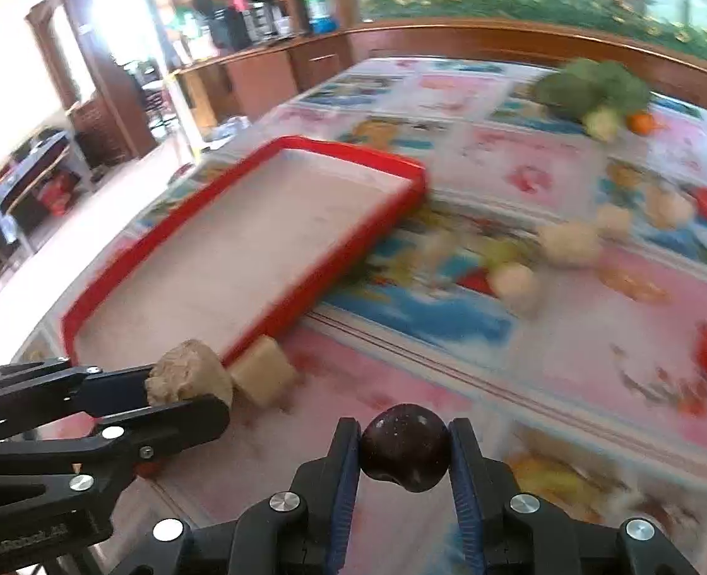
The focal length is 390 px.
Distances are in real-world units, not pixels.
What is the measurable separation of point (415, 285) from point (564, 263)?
0.096 m

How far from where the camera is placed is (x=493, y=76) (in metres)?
0.468

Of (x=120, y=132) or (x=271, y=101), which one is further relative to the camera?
(x=120, y=132)

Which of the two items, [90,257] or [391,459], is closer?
[391,459]

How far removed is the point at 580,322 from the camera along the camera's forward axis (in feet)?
0.642

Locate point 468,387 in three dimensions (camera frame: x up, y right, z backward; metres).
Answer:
(-0.051, 0.058, -0.188)

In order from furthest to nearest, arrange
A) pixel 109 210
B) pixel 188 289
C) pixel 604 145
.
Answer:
pixel 109 210 > pixel 604 145 > pixel 188 289

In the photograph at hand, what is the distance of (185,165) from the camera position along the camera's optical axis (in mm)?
2245

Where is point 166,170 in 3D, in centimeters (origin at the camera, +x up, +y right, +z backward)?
(93.5, -147.3, -269.9)

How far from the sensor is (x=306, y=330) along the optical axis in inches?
9.46

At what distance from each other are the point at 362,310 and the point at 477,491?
0.559ft

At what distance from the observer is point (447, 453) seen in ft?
0.335

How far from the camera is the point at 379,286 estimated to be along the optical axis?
0.824ft

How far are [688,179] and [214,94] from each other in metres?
2.258

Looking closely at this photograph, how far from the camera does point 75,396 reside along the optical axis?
137 mm

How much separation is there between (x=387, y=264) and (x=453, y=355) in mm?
85

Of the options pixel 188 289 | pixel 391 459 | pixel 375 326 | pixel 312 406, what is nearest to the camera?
pixel 391 459

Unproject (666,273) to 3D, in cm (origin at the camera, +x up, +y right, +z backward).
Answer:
(1.6, 21.1, -20.1)

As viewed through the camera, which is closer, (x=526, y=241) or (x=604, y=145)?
(x=526, y=241)

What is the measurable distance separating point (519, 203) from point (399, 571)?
262mm

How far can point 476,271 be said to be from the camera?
241 mm

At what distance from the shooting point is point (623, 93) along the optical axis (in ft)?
0.986

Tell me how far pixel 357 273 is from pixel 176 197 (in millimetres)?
280
